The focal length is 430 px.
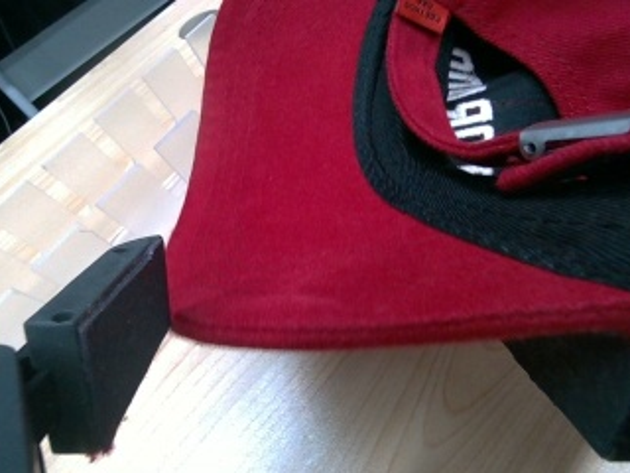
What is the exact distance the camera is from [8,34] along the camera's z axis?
1.458 metres

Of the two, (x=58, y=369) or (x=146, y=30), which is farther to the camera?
(x=146, y=30)

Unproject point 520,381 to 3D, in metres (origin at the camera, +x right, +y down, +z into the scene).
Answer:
(0.078, 0.055, 0.165)

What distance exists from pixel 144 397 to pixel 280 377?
0.231 ft

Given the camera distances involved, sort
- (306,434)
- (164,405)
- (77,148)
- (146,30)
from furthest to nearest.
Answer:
(146,30) > (77,148) > (164,405) > (306,434)

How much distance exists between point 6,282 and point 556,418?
0.284 m

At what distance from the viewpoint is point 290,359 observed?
194 millimetres

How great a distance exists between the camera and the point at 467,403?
0.542 feet

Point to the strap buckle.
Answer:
(581, 129)

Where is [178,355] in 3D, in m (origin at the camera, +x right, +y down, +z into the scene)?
(-0.069, 0.060, 0.211)

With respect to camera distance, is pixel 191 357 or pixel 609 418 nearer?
pixel 609 418

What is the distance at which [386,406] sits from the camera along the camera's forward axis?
17.2 centimetres

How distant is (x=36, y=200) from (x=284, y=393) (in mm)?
180

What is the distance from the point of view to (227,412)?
0.187 metres

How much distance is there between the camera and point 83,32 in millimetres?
1605

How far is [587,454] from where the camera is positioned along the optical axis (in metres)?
0.147

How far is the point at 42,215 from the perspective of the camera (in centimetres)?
24.2

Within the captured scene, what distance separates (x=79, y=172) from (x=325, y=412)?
7.78 inches
